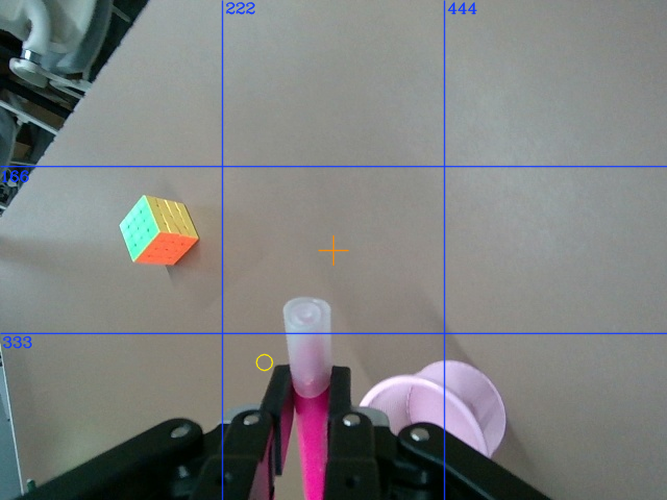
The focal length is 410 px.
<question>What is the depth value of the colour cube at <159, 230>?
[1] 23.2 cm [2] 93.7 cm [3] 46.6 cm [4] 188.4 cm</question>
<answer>3</answer>
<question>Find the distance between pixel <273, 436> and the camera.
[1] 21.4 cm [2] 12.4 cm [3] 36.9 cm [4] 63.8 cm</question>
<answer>2</answer>
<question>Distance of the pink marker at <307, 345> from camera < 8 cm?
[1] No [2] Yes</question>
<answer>1</answer>
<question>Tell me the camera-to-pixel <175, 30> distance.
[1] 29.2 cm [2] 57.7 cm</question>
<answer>2</answer>
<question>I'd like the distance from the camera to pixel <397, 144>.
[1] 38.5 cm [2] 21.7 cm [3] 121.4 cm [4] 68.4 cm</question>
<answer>1</answer>
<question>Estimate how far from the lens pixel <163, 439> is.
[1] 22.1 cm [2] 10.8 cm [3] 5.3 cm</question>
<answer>2</answer>
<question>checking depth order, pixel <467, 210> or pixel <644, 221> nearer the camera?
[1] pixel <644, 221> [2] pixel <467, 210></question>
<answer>1</answer>
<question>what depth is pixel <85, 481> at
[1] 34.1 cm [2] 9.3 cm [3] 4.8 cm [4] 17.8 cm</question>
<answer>2</answer>
